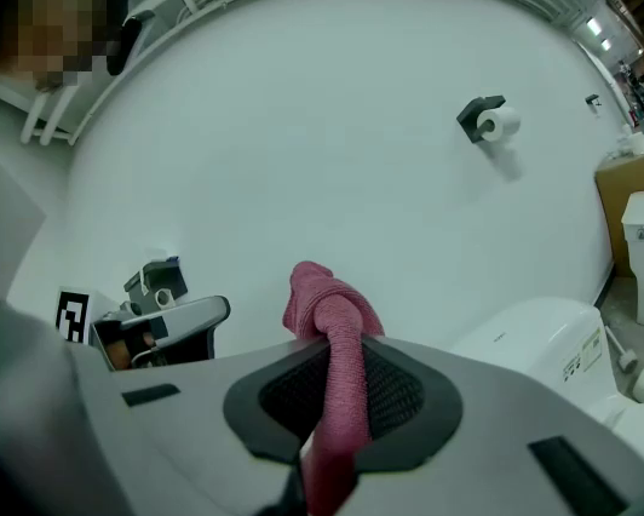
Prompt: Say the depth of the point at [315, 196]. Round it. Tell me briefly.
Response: Looks like 0.44 m.

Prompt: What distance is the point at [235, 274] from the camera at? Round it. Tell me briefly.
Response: 0.47 m, roughly.

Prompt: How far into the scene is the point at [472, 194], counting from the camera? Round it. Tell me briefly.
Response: Depth: 0.38 m.

